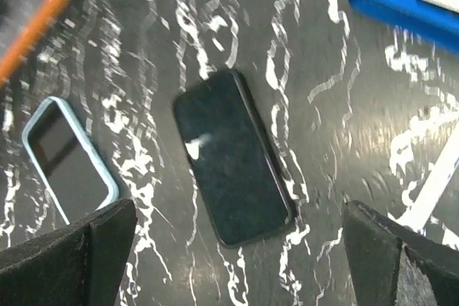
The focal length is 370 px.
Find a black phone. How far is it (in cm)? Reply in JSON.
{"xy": [221, 129], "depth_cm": 32.9}
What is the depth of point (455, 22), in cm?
23.2
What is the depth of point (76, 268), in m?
0.100
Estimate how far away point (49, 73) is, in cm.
44.3
